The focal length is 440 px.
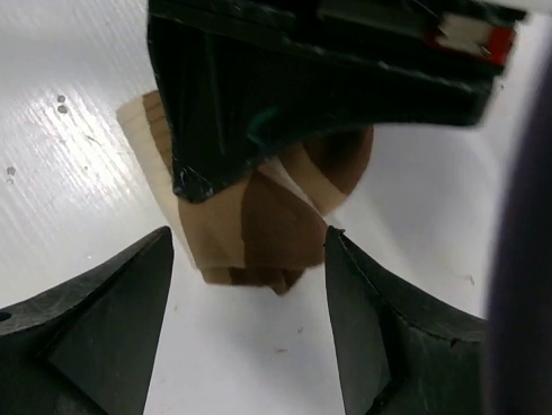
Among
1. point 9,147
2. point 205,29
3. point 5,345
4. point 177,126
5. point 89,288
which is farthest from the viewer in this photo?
point 9,147

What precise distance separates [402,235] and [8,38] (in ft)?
0.716

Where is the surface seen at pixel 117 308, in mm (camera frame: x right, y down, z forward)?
(-34, 22, 95)

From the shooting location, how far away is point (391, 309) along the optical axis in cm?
8.3

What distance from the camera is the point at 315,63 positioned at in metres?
0.119

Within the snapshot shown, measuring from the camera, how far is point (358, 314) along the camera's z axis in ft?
0.310

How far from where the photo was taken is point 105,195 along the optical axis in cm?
21.5

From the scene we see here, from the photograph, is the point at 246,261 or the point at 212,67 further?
the point at 246,261

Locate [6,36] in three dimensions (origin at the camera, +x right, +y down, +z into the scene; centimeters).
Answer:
(-12.9, -8.2, 20.3)

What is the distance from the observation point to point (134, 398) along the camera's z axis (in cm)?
10.9

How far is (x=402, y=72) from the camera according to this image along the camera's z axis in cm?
10.4

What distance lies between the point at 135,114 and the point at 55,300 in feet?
0.358

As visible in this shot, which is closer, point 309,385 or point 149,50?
point 149,50

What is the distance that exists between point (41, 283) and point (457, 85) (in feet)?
0.675

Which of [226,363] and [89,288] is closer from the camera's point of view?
[89,288]

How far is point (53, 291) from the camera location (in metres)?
0.091

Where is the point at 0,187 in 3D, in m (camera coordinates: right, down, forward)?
(-0.134, -0.009, 0.209)

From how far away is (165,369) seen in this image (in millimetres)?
227

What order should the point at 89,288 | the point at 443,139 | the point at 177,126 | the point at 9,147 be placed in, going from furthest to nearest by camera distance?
the point at 443,139, the point at 9,147, the point at 177,126, the point at 89,288

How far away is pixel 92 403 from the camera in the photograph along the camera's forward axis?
0.272 ft

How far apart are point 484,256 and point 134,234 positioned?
183 millimetres

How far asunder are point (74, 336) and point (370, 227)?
178 mm

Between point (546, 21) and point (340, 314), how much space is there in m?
0.211
